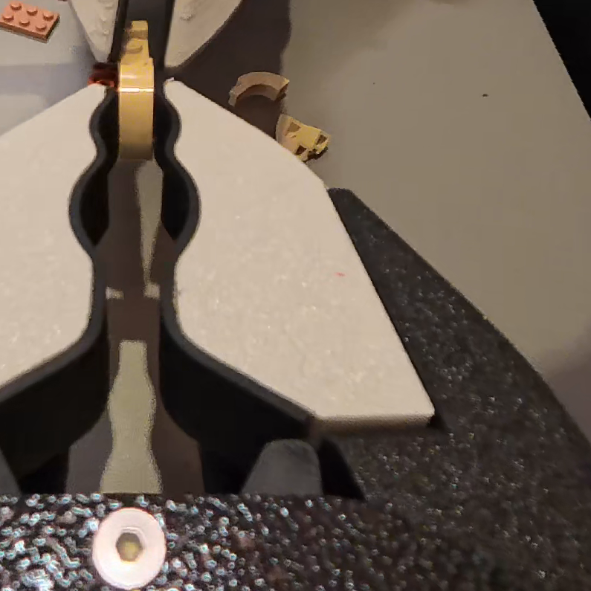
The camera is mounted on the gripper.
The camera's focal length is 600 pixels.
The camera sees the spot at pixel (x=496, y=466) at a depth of 2.8 in.
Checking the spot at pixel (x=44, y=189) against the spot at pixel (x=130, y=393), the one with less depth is the spot at pixel (x=44, y=189).
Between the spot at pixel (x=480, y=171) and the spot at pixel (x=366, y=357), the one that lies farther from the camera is the spot at pixel (x=480, y=171).
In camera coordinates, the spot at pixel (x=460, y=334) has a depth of 3.3 in.
